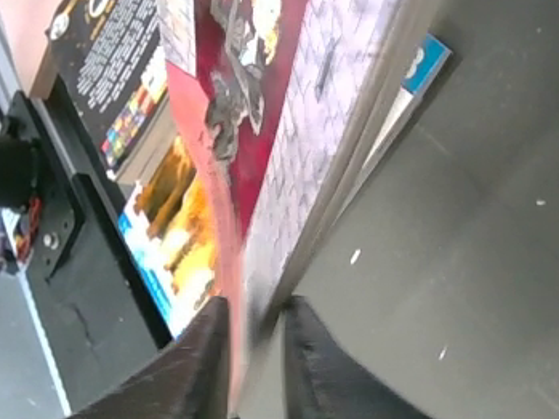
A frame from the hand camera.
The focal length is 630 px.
### Could you figure out which of the point at 502,43 and the point at 149,207 is farther away?
The point at 149,207

### How far does the camera sit from the point at 98,319?
45.6 centimetres

### camera-to-point at 109,259 minus camera-to-point at 314,416?
37.4 centimetres

### Tell me if the point at 199,149 is beyond 40 centimetres from the camera. True or false?
False

### Report the depth value at the point at 537,261.
23.2 centimetres

